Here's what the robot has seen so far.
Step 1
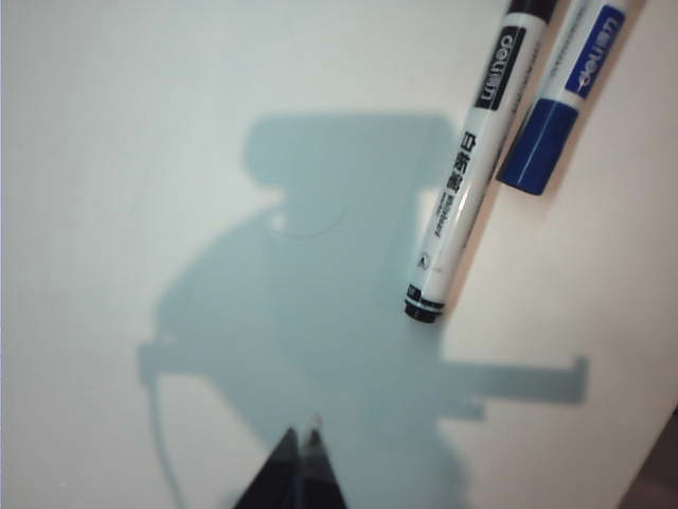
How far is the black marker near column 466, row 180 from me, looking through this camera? The image puts the black marker near column 466, row 180 at a depth of 17.2cm.
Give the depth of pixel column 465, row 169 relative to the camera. Along the camera's viewing axis, pixel column 465, row 169 is 17.2cm out.
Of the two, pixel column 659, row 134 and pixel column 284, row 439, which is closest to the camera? Looking at pixel column 659, row 134 and pixel column 284, row 439, the camera sits closer to pixel column 659, row 134.
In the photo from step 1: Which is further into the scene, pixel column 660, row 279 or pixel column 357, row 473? Of pixel column 660, row 279 and pixel column 357, row 473, the camera is farther from pixel column 357, row 473.
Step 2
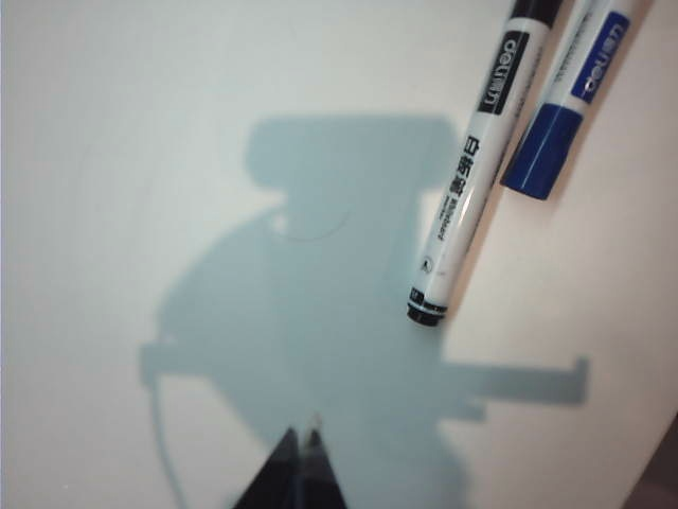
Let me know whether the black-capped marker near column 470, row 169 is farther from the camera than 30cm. No
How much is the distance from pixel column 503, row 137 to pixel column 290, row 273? As the crow flies, pixel column 503, row 137 to pixel column 290, row 273 is 10.0cm.
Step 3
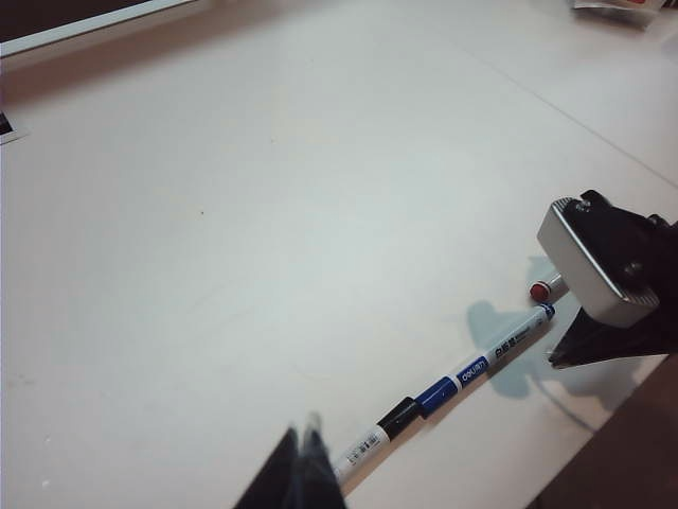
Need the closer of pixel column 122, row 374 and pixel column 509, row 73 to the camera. Between pixel column 122, row 374 and pixel column 509, row 73, the one that comes first in depth is pixel column 122, row 374.
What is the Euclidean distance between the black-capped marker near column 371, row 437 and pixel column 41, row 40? Straight-line distance, the black-capped marker near column 371, row 437 to pixel column 41, row 40: 61.9cm.
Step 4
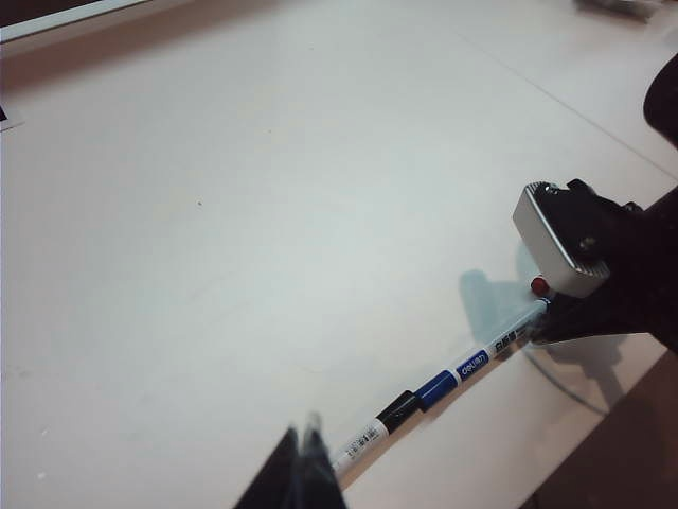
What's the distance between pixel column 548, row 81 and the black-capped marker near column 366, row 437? The distance separating pixel column 548, row 81 and the black-capped marker near column 366, row 437 is roughly 48.9cm.
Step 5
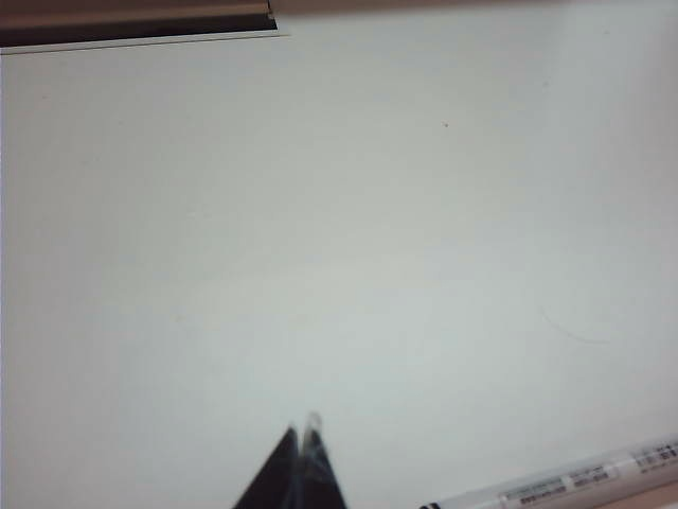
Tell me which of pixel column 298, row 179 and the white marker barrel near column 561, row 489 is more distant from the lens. Between pixel column 298, row 179 and the white marker barrel near column 561, row 489, the object deeper in the scene is pixel column 298, row 179.
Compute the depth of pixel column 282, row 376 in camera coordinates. Pixel column 282, row 376 lies at roughly 20.8cm from the camera.
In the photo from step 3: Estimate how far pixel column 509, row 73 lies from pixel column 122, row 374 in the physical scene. The direct distance between pixel column 122, row 374 and pixel column 509, row 73 works out to 55.0cm.
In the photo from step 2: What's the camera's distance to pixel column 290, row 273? The distance between the camera and pixel column 290, row 273 comes out to 20.5cm.
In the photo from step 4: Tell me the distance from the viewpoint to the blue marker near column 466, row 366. The range from the camera to the blue marker near column 466, row 366 is 35.1cm.
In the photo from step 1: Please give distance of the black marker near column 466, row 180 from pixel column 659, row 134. The vector from the black marker near column 466, row 180 to pixel column 659, row 134 has a length of 7.0cm.
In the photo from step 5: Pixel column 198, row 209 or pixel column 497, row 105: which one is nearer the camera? From the camera's viewpoint, the closer of pixel column 198, row 209 and pixel column 497, row 105 is pixel column 198, row 209.
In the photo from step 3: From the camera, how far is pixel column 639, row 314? From the lens, pixel column 639, row 314 is about 25.1cm away.
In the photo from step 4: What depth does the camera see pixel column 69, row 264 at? The distance between the lens and pixel column 69, row 264 is 40.0cm.
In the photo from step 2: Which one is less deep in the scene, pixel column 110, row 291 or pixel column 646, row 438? Pixel column 110, row 291 and pixel column 646, row 438 differ in depth, and the closer of them is pixel column 646, row 438.
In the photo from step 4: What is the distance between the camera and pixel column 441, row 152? The image puts pixel column 441, row 152 at a depth of 50.6cm.
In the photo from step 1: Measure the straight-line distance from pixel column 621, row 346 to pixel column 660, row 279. Between pixel column 621, row 346 and pixel column 660, row 279, the distance is 2.9cm.
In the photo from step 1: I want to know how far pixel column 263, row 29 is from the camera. The camera sees pixel column 263, row 29 at a depth of 19.2cm.
